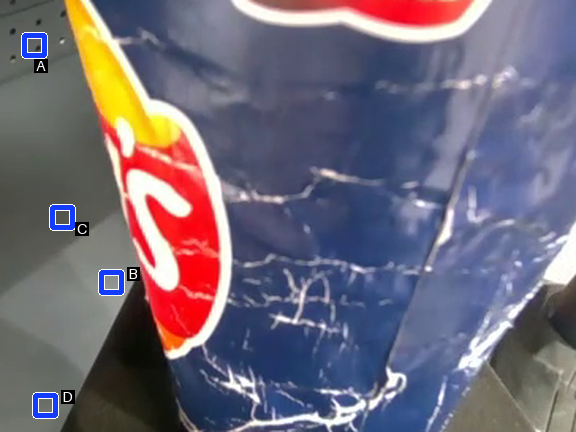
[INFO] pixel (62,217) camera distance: 34.5 centimetres
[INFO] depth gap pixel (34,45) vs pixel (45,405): 14.9 centimetres
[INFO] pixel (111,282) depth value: 32.8 centimetres
